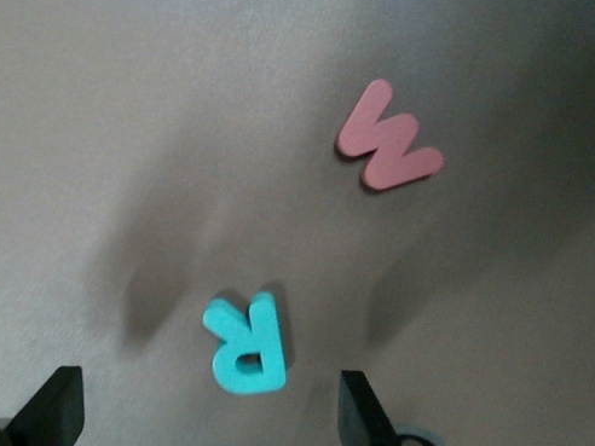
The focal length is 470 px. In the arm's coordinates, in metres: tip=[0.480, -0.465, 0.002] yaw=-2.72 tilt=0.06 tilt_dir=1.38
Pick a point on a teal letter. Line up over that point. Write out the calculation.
Teal letter: pixel (254, 335)
Spot straight below the gripper: (214, 382)
Offset right in the image ≈ 0.016 m
Offset up in the image ≈ 0.020 m
Image right, in the arm's axes = (cos(yaw), sin(yaw)) = (cos(-2.72), sin(-2.72)) = (-0.912, -0.409)
Image up, in the arm's axes = (-sin(yaw), cos(yaw)) = (0.409, -0.912)
Move = offset right · image right + offset up · image up = 0.016 · (-0.912, -0.409) + 0.020 · (0.409, -0.912) = (-0.006, -0.025) m
New position = tip + move = (0.480, -0.465) + (-0.006, -0.025) = (0.474, -0.490) m
Length of the move = √((-0.006)² + (-0.025)²) = 0.026 m
Already lined up (within 0.02 m)? 0.026 ≥ 0.02, so no
